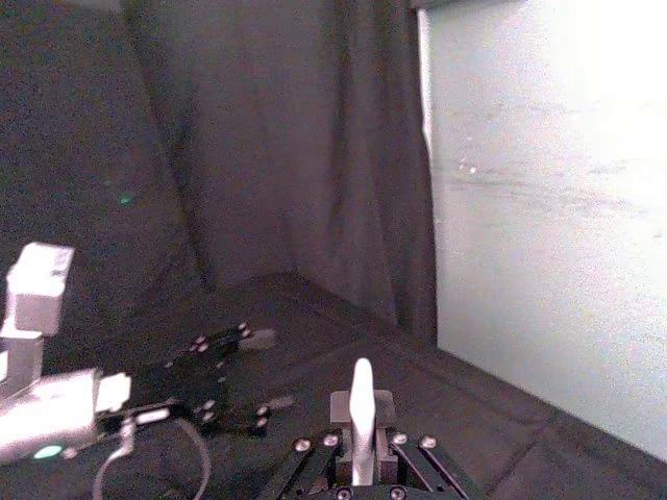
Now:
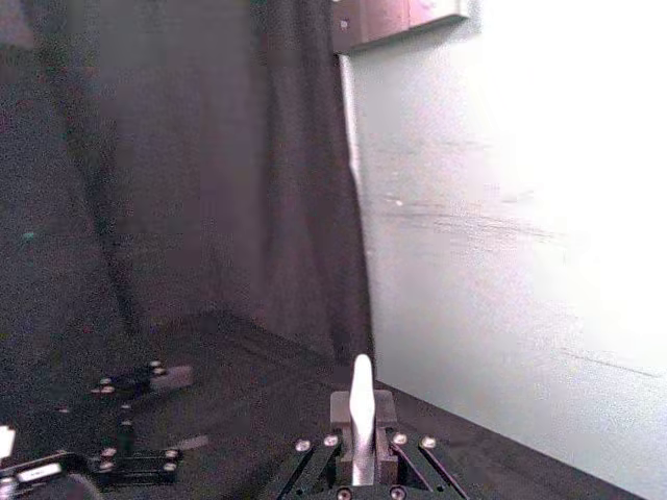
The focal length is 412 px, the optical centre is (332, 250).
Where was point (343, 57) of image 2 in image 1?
[420, 11]
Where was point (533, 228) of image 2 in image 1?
[623, 202]
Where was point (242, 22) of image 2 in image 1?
out of view
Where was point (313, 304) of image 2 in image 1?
[377, 270]
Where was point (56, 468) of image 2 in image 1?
[166, 414]
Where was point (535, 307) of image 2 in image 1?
[617, 286]
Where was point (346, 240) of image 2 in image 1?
[414, 207]
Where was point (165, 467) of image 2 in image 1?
[256, 421]
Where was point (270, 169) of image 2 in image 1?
[340, 133]
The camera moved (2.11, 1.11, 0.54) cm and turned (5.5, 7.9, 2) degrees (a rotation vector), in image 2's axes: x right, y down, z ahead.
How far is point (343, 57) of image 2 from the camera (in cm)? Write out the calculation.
Match in image 1: (420, 11)
Lens distortion: small
Without the rotation = (420, 11) rotated by (-5.5, -7.9, -2) degrees = (352, 63)
Parallax in x = 352 − 343 = 9 px, too small to triangulate
Depth by eye ≈ 81.5 cm
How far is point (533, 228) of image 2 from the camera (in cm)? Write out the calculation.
Match in image 1: (623, 202)
Lens distortion: small
Without the rotation = (623, 202) rotated by (-5.5, -7.9, -2) degrees = (542, 236)
Parallax in x = 542 − 533 = 9 px, too small to triangulate
Depth by eye ≈ 65.0 cm
